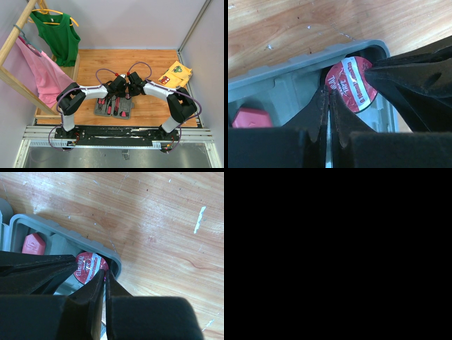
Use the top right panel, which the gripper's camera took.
How far away is the round red-and-white tape disc near (352, 82) from the hand's fingertips?
Answer: It's 1.8cm.
how much left or right till im lined up with the case near (292, 65)
Answer: Approximately 2.2cm left.
